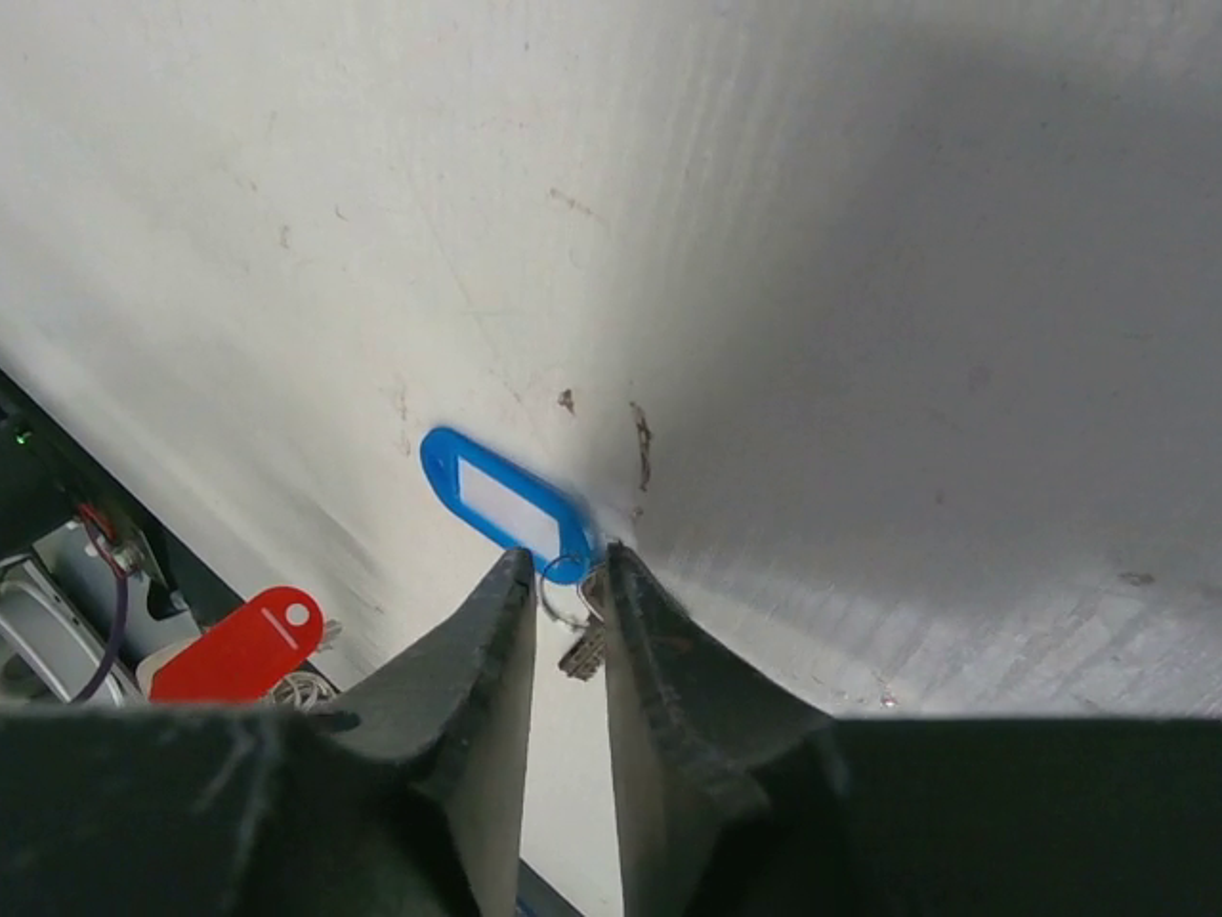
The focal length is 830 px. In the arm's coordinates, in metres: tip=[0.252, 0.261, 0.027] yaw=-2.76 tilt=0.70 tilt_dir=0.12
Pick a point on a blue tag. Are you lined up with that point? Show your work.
Blue tag: at (506, 499)
Where the gripper would land, going straight down: (605, 531)
Gap right in the picture ≈ -0.023 m
Gap up in the picture ≈ -0.004 m
Picture right, in the arm's axes = (cos(yaw), sin(yaw)) = (cos(-2.76), sin(-2.76)) = (-0.928, -0.372)
Picture up, in the arm's axes = (-sin(yaw), cos(yaw)) = (0.372, -0.928)
Move = gap right × picture right + gap up × picture up = -0.023 × (-0.928, -0.372) + (-0.004) × (0.372, -0.928) = (0.020, 0.012) m
Target = tip + move = (0.252, 0.261) + (0.020, 0.012) = (0.272, 0.273) m
Distance to move = √(0.020² + 0.012²) = 0.023 m
Lined up (within 0.02 m)? 0.023 ≥ 0.02, so no
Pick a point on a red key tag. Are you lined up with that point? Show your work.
Red key tag: at (237, 646)
Where the gripper would land, going straight down: (605, 531)
Gap right in the picture ≈ -0.087 m
Gap up in the picture ≈ -0.064 m
Picture right, in the arm's axes = (cos(yaw), sin(yaw)) = (cos(-2.76), sin(-2.76)) = (-0.928, -0.372)
Picture up, in the arm's axes = (-sin(yaw), cos(yaw)) = (0.372, -0.928)
Move = gap right × picture right + gap up × picture up = -0.087 × (-0.928, -0.372) + (-0.064) × (0.372, -0.928) = (0.057, 0.092) m
Target = tip + move = (0.252, 0.261) + (0.057, 0.092) = (0.309, 0.353) m
Distance to move = √(0.057² + 0.092²) = 0.108 m
Lined up (within 0.02 m)? 0.108 ≥ 0.02, so no
